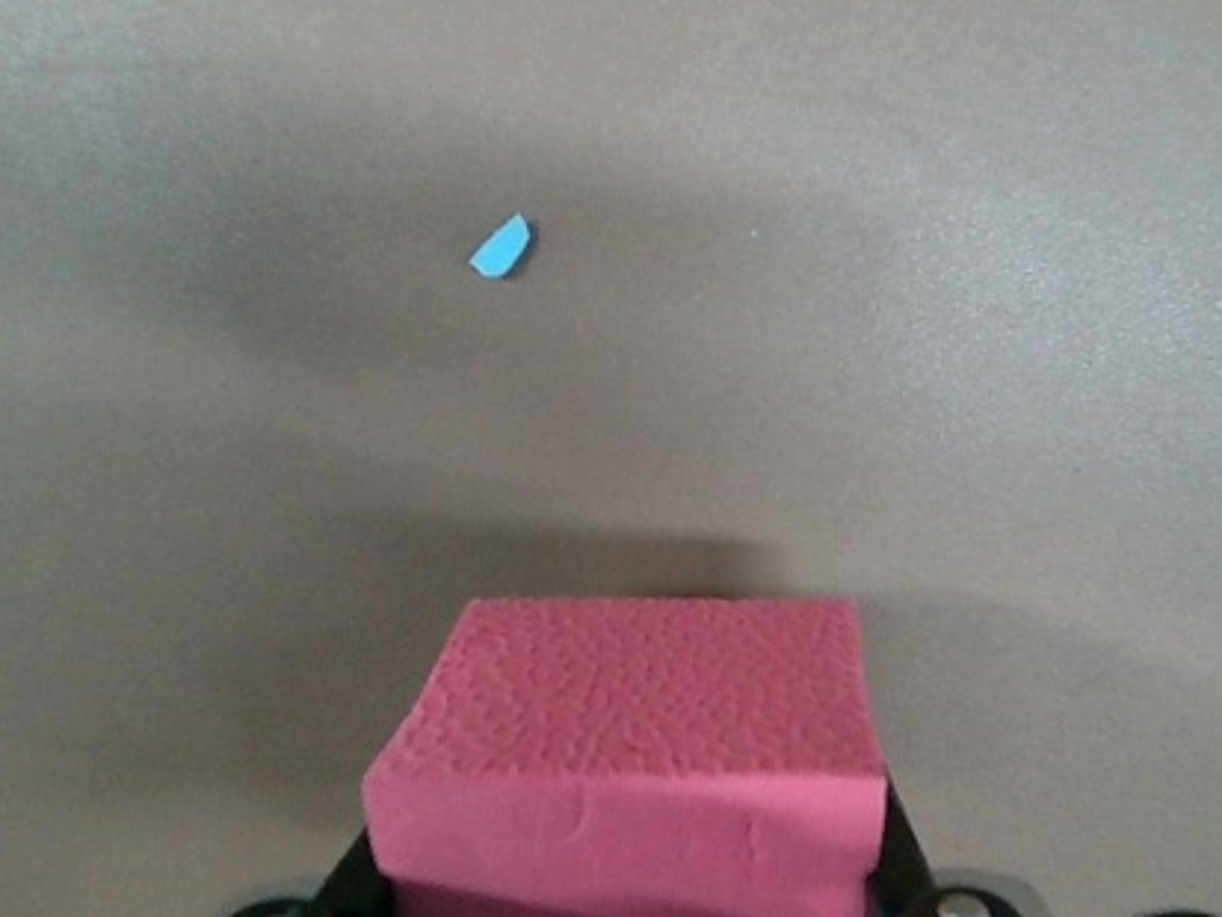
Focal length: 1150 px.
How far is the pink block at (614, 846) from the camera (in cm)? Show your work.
Real size: about 5.5 cm
Edges: (374, 846), (877, 846)
Size in pixels = 877 - 374 = 503 px
Distance = focal length * real size / size in pixels = 1150 * 5.5 / 503 = 12.6 cm
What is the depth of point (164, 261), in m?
0.210
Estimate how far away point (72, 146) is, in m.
0.207
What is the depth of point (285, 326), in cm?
21.1
